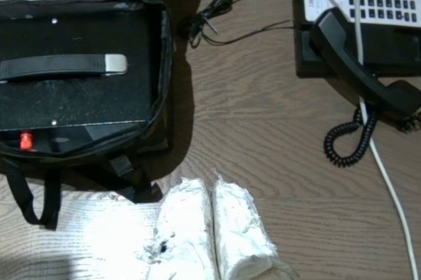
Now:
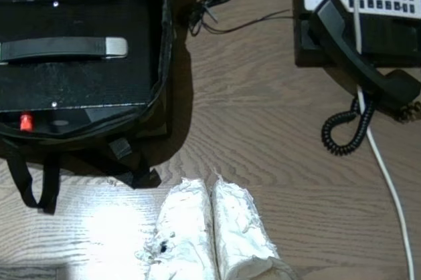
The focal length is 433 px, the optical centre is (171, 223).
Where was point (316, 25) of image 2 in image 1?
[317, 36]
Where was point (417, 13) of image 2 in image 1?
[419, 22]
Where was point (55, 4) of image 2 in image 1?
[53, 21]
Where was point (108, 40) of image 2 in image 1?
[108, 57]
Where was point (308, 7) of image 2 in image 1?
[309, 18]
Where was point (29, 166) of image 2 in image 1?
[30, 181]
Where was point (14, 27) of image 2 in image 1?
[13, 45]
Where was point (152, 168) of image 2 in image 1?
[154, 182]
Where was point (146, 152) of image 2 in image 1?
[148, 166]
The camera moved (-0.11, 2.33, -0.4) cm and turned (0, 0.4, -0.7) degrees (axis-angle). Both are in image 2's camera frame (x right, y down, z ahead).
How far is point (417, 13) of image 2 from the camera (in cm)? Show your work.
Match in image 1: (419, 22)
Lens distortion: too large to triangulate
Depth by eye ~ 71.6 cm
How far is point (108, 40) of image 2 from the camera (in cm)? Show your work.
Match in image 1: (108, 57)
Lens distortion: small
Without the rotation = (108, 57) rotated by (0, -0.4, 0.7) degrees = (107, 56)
Disparity in y = 56 - 40 = 16 px
Pixels from centre = 56 - 223 = -167 px
Depth = (focal length * move down - pixels from centre * move ahead) / disparity = (433 * 2.33 - (-167) * (-0.4)) / 16 = (1008.89 - 66.8) / 16 = 942.09 / 16 = 58.9 cm
